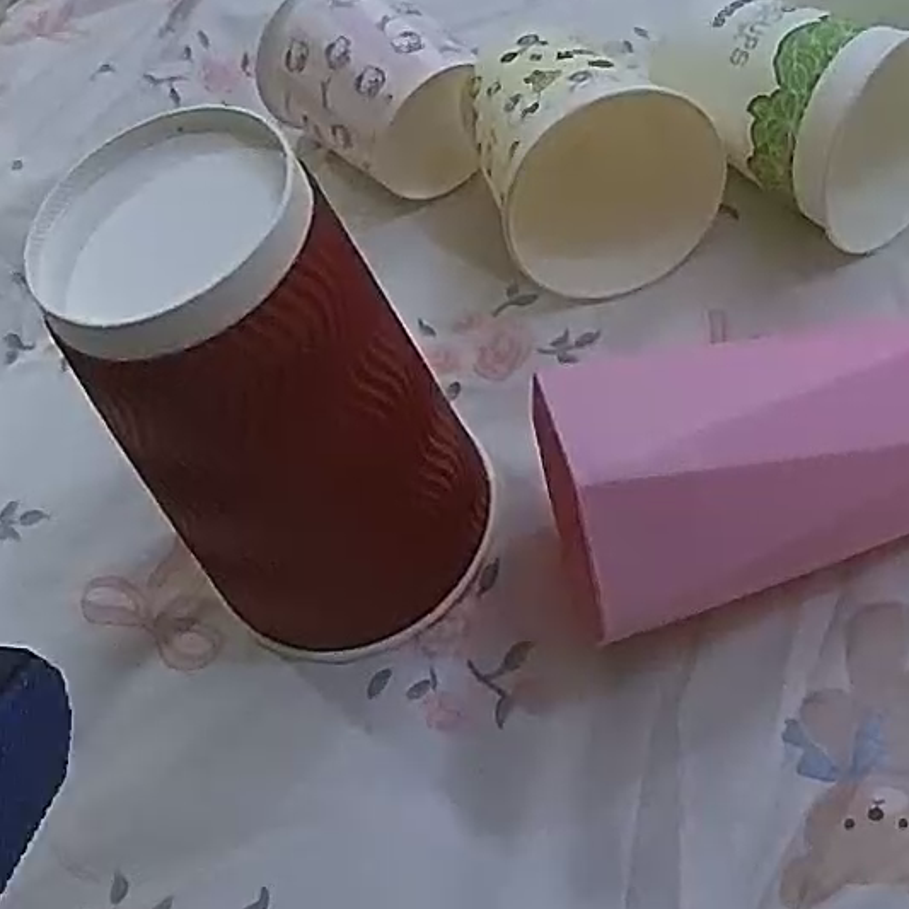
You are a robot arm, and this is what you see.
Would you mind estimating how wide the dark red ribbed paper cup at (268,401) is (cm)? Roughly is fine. I'd estimate 6cm.
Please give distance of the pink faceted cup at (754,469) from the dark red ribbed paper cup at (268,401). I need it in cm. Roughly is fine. It's about 10cm.
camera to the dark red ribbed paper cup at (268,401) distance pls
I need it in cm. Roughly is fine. Roughly 20cm.
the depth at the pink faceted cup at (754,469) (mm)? The depth is 214mm.
